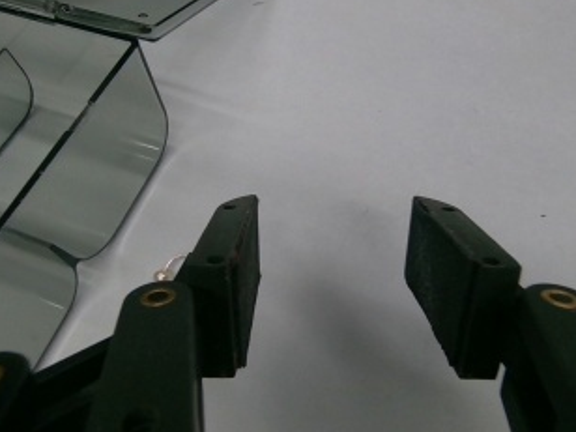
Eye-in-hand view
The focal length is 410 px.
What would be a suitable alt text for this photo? Two black gripper jaws held open over a pale surface, with a clear smoky plastic container at the left.
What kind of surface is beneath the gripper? It is a plain, pale surface that looks white or light grey.
Tell me how far into the scene the spot at [460, 202] sits, measured from the camera. (Unit: mm) A rough figure will do. Digits only. 142
Am I right that the spot at [307, 300] is closer to the camera than the spot at [186, 43], or not? Reply YES or NO. YES
Camera-to-box at [45, 167] range? (Unit: mm) A rough figure will do. Digits only. 101
Roughly how far is the box at [45, 167] from the spot at [307, 300] in the actual scene? (Unit: mm) A rough figure will do. Digits only. 81
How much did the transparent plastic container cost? The photo doesn't show its price, so I can't tell.
